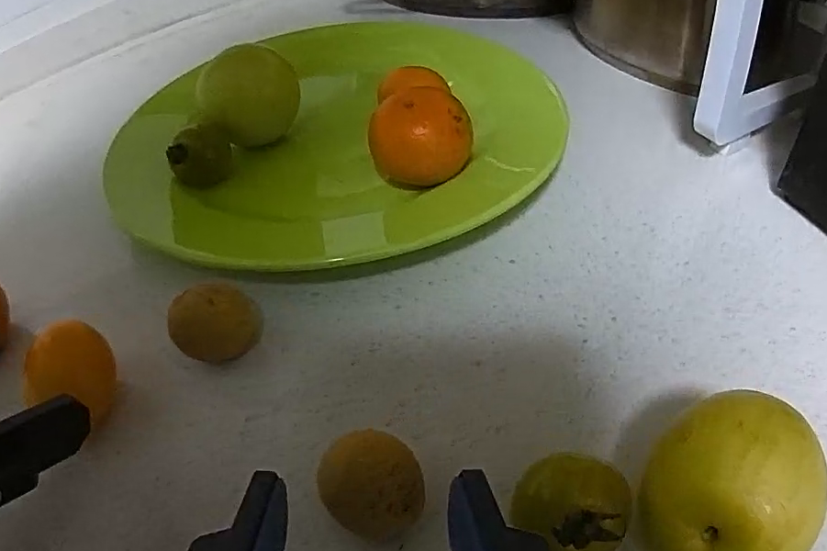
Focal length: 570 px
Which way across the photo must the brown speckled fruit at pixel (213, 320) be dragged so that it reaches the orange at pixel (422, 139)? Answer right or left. right
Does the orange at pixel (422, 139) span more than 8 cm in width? no
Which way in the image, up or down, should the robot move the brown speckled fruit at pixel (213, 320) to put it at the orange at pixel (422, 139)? up
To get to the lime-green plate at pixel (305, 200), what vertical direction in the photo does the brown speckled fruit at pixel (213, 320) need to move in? up
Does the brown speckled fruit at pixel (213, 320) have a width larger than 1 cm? yes
